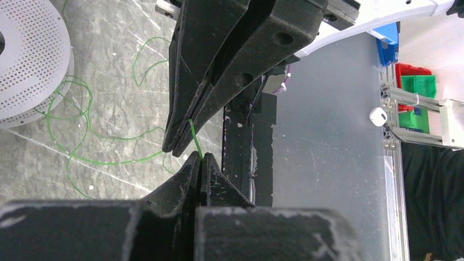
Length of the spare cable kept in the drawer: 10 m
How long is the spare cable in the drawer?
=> 10 m
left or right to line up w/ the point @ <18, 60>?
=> Left
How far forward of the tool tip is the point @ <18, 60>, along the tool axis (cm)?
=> ~18.2 cm
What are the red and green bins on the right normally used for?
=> They are normally used for storing and sorting small items.
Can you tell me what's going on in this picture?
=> Black robotic gripper fingers are holding a thin green string over a grey speckled surface, with a white perforated object on the left and colourful bins in the background on the right.
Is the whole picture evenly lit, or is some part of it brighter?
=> The upper right is brighter.
